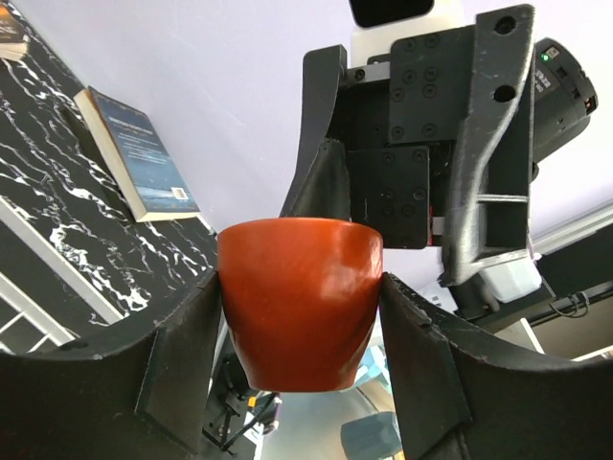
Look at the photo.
What are the coordinates, in centimeters, of the book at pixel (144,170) in a camera-centered frame with axes x right, y down, z forward? -> (-25.2, -9.7, 57.1)
I need the 3D location of the cup in the camera's coordinate frame (x right, y down, z forward). What is it in centimeters? -> (-0.2, 1.4, 11.8)
